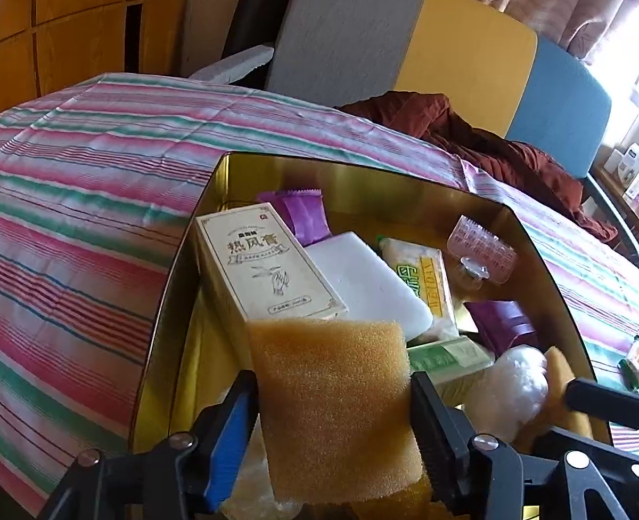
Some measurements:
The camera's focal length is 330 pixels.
How far is the point at (612, 308) beyond the point at (213, 278) as seen from the camera?
A: 13.5 inches
B: 6.4 inches
B
How far is the point at (275, 48) beyond the point at (439, 516) as seen from the camera?
A: 29.6 inches
B: 13.5 inches
C: 6.2 inches
A
How far is the point at (413, 89) beyond the point at (221, 261) as seen from the camera?
A: 27.0 inches
B: 18.5 inches
A
